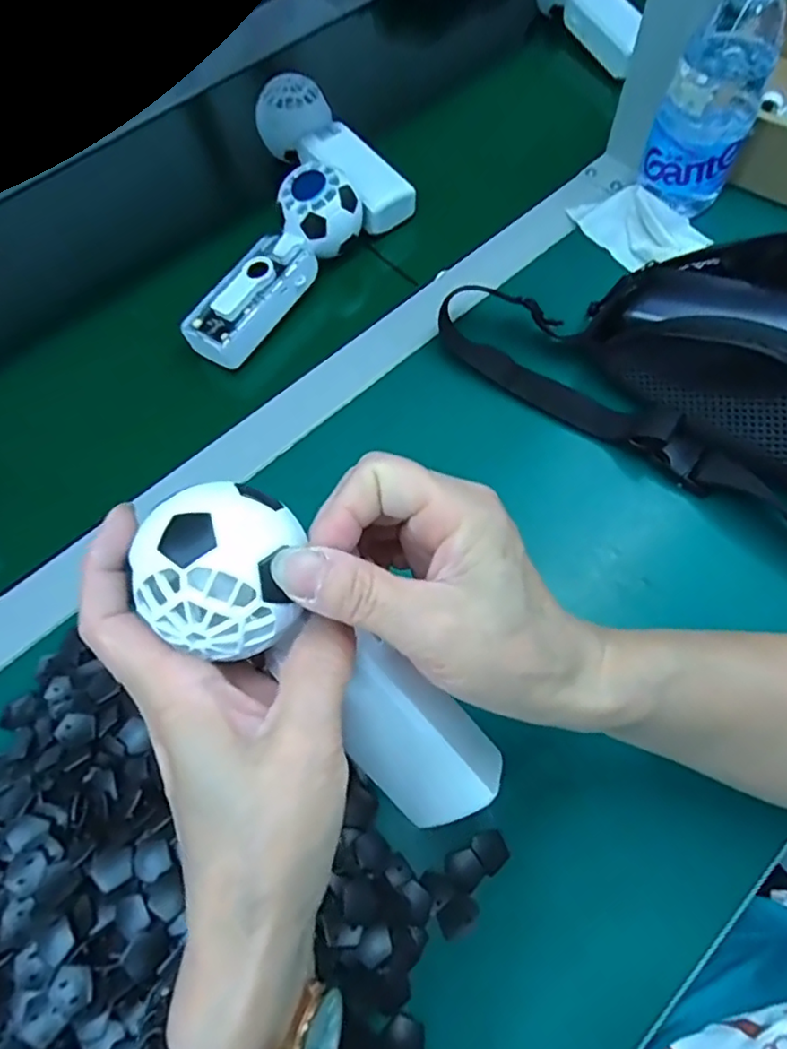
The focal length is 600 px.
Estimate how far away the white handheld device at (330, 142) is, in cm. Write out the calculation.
Edges: (263, 87), (396, 227)
True size ≈ 15.9 cm
Apparent size = sqrt((396 - 263)^2 + (227 - 87)^2) = 193 px
Distance from the camera = focal length * true size / apparent size = 600 * 15.9 / 193 = 49.4 cm
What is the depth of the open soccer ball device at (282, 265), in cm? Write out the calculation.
Edges: (346, 177), (192, 350)
True size ≈ 16.8 cm
Apparent size = sqrt((346 - 192)^2 + (350 - 177)^2) = 232 px
Distance from the camera = focal length * true size / apparent size = 600 * 16.8 / 232 = 43.4 cm
